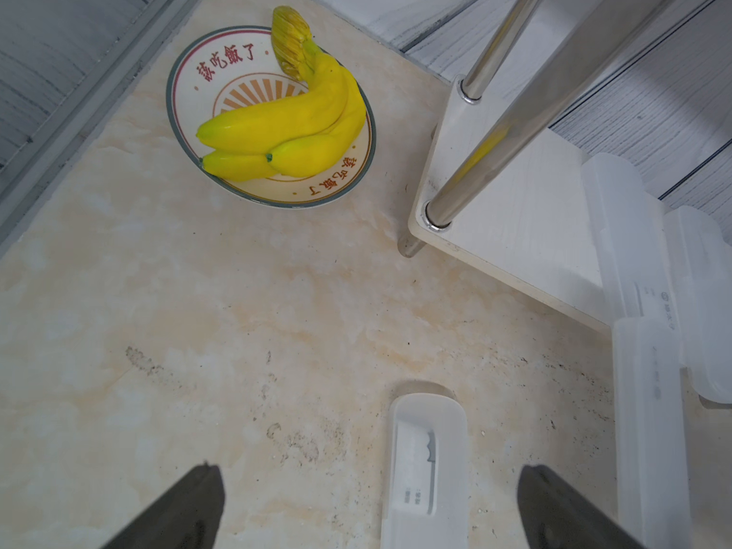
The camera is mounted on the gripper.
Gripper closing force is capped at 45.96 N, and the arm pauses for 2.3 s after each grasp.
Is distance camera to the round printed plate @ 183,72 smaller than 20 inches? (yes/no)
yes

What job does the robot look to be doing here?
Possibly tidying the plastic cases

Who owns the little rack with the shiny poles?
Can't tell from the photo

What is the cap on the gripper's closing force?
The gripper's closing force is capped at 45.96 N.

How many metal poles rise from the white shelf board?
Two metal poles rise from the board.

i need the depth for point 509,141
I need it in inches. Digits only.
8.0

